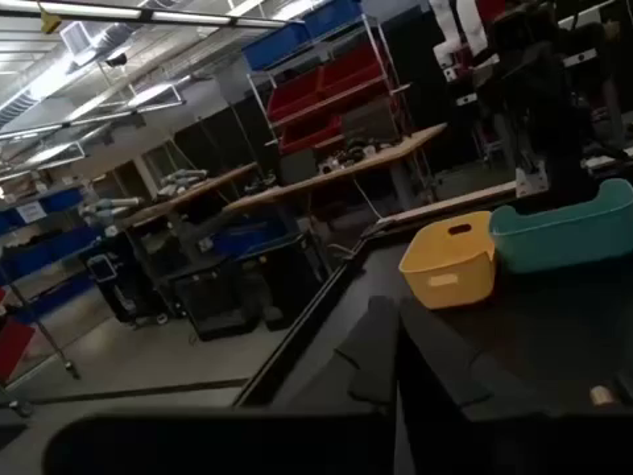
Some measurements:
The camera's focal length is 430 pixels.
### Where along the depth axis is point column 343, row 112, counting from the camera? No need to be exact.
about 3.7 m

### So which is further, point column 484, row 103 or point column 185, row 145?
point column 185, row 145

### is point column 530, row 243 behind point column 9, row 95 depth-wise
Reply YES or NO.
NO

### Report the point-to-point distance between point column 185, row 145 and point column 176, row 255. No need to be exact.
about 1.5 m

### Guess how far point column 91, row 164 is from the lens. No need to be exact.
about 5.0 m

